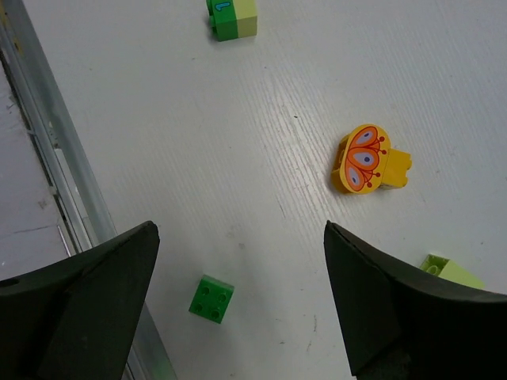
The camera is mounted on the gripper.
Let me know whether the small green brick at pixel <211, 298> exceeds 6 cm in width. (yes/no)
no
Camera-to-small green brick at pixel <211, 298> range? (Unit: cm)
27.8 cm
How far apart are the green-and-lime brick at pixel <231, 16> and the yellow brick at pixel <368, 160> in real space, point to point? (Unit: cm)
17.8 cm
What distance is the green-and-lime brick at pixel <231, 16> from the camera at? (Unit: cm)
27.7 cm
